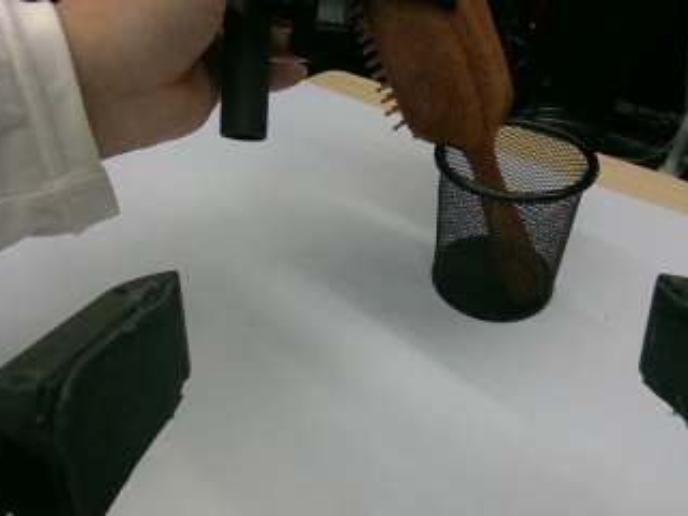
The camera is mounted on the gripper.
Please compare the spot at 123,271 and the handle at 502,231 and say which is nearer to the camera.
The handle at 502,231

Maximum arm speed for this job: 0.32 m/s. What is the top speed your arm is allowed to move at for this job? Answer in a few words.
0.32 m/s

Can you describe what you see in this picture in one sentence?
A wooden hairbrush stands handle-down in a black mesh cup on a white table, with a person's hand in a white sleeve holding a black object nearby and my open gripper jaws in the foreground.

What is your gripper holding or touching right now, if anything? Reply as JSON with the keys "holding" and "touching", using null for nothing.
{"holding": null, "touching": null}

